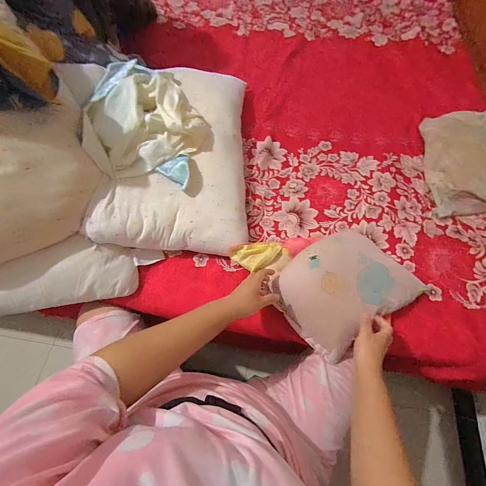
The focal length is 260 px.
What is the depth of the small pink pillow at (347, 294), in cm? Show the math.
Edge pixels: (294, 329), (387, 254)
Actual size ≈ 27.6 cm
Size in the image = √((387 - 294)² + (329 - 254)²) = 119 px
Distance from the camera = focal length · actual size / size in the image = 260 · 27.6 / 119 = 60.3 cm
